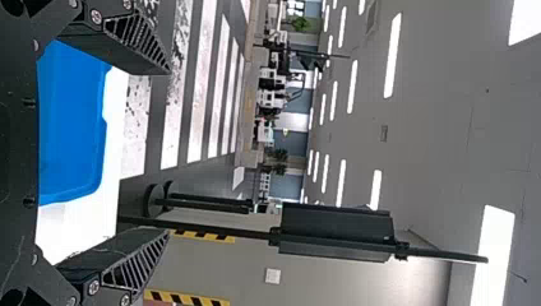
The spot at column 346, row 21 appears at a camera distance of 766.1 cm.
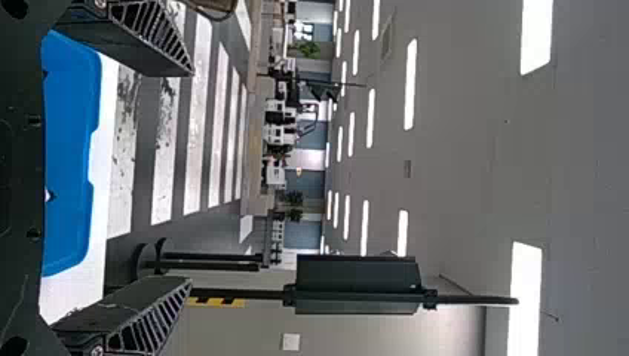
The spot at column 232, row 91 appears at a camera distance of 505.2 cm.
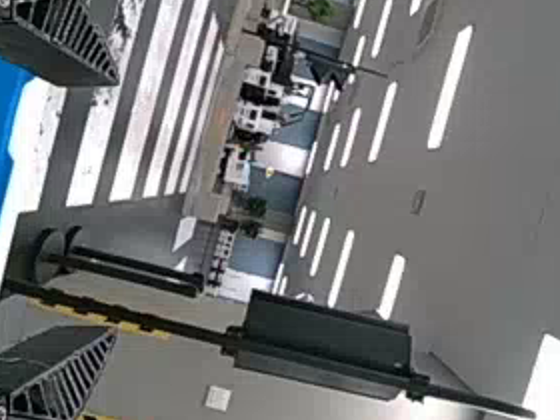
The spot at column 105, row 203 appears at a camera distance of 312.4 cm.
